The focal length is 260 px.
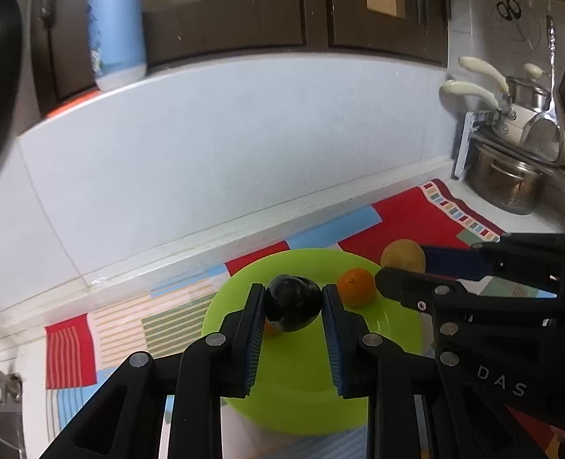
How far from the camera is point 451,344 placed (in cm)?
6.4

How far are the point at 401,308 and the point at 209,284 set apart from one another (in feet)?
0.724

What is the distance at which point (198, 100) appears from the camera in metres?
0.225

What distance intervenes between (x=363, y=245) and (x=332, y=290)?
253mm

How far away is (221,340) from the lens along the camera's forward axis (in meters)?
0.078

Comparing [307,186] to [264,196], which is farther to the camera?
[307,186]

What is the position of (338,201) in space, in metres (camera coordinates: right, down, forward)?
(0.081, -0.040, 0.369)

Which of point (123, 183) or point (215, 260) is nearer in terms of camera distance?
point (123, 183)

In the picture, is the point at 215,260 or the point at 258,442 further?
the point at 215,260

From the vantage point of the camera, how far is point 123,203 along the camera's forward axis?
241 millimetres

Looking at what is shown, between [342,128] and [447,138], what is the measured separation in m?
0.307

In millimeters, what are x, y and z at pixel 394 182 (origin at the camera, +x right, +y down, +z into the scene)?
(192, -80, 409)

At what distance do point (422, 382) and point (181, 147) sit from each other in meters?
0.269

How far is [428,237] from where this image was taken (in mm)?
349

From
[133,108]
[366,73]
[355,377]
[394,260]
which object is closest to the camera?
[355,377]

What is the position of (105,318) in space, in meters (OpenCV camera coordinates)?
(-0.225, 0.112, 0.256)

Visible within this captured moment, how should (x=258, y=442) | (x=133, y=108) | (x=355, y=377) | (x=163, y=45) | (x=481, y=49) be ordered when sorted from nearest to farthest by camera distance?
(x=355, y=377) → (x=258, y=442) → (x=133, y=108) → (x=163, y=45) → (x=481, y=49)

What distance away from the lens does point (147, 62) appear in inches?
8.85

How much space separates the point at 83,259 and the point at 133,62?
22.8cm

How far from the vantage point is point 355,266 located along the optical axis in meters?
0.296

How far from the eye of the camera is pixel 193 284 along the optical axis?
298 millimetres

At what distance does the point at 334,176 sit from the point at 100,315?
0.374m

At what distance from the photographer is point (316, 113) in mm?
293
